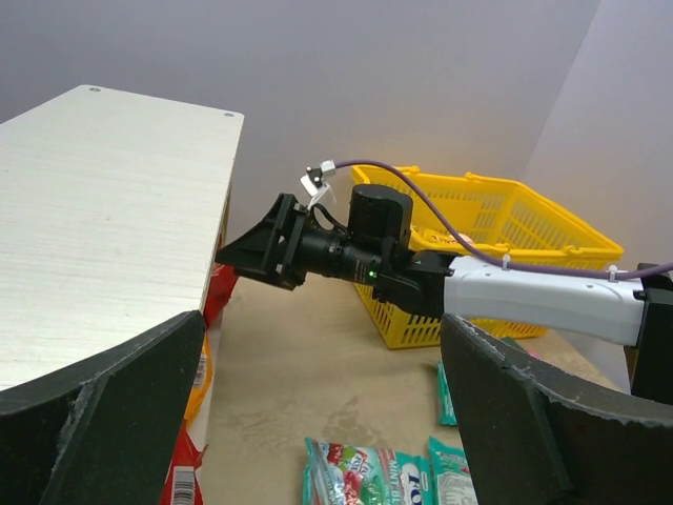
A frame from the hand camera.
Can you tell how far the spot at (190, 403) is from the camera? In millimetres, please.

439 mm.

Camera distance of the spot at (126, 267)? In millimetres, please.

229 mm.

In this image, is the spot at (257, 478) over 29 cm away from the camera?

Yes.

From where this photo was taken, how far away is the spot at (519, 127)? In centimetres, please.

95.2 cm.

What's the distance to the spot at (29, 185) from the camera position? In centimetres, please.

27.9 cm.

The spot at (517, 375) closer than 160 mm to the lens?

Yes.

